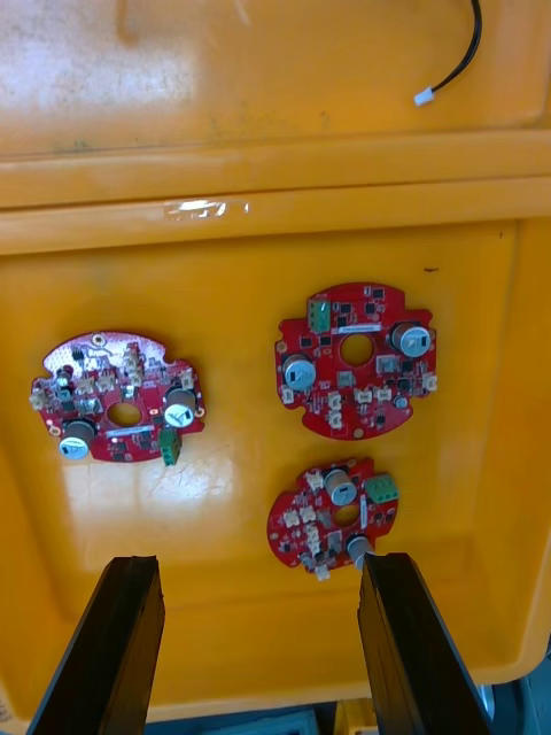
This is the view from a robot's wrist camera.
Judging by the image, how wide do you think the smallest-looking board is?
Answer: 9.1 cm
